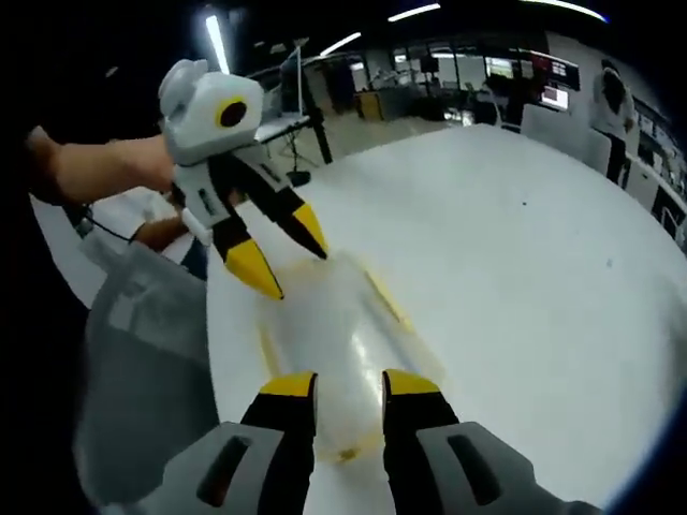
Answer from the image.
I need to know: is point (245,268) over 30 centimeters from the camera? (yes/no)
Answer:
no
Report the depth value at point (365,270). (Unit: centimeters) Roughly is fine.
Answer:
roughly 30 centimeters
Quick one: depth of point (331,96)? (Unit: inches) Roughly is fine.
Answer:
roughly 171 inches
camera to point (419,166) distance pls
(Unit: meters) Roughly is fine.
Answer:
roughly 0.51 meters
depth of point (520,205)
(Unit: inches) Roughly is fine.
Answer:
roughly 13 inches
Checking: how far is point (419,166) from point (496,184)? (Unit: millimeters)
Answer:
roughly 196 millimeters
